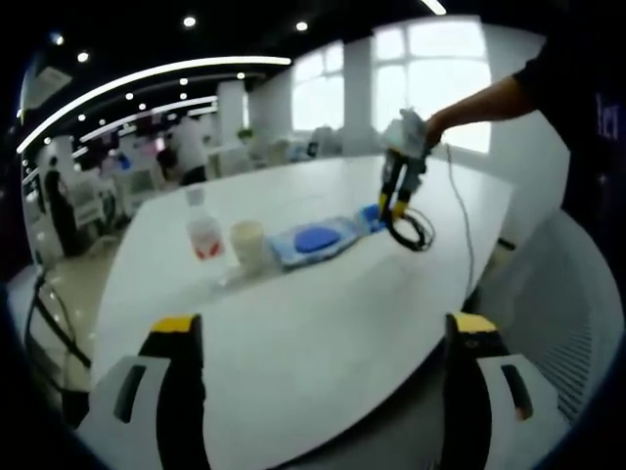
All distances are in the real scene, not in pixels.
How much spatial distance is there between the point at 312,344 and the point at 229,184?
89.6cm

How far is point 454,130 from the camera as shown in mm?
1872

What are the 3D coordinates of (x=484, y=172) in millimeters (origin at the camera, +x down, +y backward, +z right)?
(-635, -1732, 1834)

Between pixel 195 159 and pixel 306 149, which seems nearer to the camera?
pixel 195 159

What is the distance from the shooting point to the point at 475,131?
1657 mm

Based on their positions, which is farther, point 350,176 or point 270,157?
point 270,157

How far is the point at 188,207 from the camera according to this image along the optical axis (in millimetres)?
684

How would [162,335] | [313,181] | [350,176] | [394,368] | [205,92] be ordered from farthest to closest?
[205,92] > [350,176] > [313,181] > [394,368] > [162,335]

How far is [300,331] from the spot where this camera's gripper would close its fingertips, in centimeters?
16.4

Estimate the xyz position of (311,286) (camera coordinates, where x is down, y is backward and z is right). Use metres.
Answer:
(0.095, -0.341, -0.016)

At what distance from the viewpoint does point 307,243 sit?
436 millimetres

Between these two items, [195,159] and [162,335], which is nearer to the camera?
[162,335]

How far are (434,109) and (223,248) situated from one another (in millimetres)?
2720

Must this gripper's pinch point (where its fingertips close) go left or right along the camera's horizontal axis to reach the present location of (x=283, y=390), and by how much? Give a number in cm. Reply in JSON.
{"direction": "left", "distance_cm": 4.0}

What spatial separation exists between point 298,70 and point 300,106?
3.037ft

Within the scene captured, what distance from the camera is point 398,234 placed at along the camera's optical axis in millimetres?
364

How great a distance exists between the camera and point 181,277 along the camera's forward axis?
342mm

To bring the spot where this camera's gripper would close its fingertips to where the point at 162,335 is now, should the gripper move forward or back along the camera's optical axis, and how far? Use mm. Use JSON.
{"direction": "back", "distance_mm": 60}

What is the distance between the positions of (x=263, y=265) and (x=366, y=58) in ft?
11.287

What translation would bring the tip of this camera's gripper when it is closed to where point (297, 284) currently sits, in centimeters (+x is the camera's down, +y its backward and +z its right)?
(4.3, -22.1, -3.7)

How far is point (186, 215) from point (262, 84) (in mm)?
5960

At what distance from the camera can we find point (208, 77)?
355.1 centimetres

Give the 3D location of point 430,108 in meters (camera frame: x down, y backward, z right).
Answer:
(-1.505, -1.995, 1.363)

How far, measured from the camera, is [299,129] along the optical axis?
13.729ft

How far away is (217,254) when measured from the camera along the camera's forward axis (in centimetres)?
30.7

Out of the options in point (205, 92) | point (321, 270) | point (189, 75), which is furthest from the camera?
point (205, 92)

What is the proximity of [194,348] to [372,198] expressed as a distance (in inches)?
28.15
